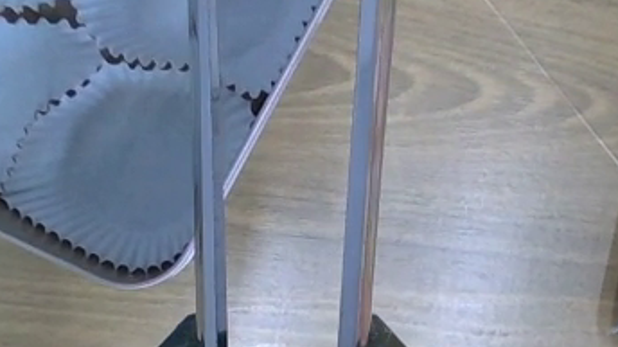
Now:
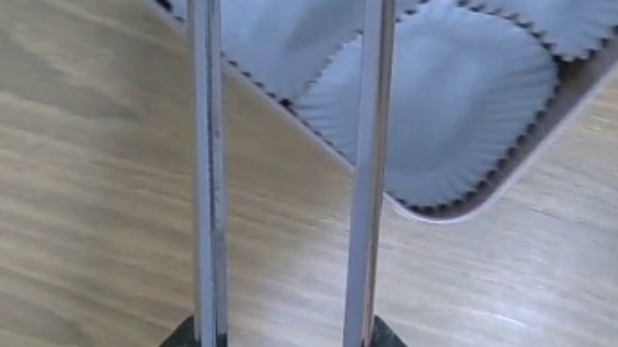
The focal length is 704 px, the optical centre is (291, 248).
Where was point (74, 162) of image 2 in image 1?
out of view
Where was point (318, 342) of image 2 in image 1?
out of view
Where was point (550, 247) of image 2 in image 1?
[321, 267]
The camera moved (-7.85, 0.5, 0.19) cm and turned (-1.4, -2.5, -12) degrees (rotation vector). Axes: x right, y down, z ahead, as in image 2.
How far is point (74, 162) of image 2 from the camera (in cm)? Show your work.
In image 1: out of view, so can't triangulate
Depth ≈ 26.6 cm
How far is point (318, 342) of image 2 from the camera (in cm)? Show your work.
In image 1: out of view, so can't triangulate
Depth ≈ 28.6 cm
